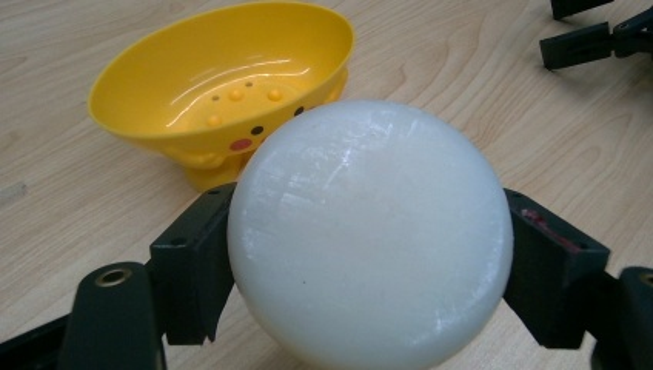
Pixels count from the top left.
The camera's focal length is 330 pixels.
What is the depth value of the spot at (51, 153)?
0.183 m
How far are the spot at (51, 153) and the spot at (82, 227) from each other?
0.053 m
Check which of the spot at (455, 60) and the spot at (82, 227) is farther from the camera.
the spot at (455, 60)
Out of the spot at (367, 279) and the spot at (108, 248), which one is the farther away?
the spot at (108, 248)
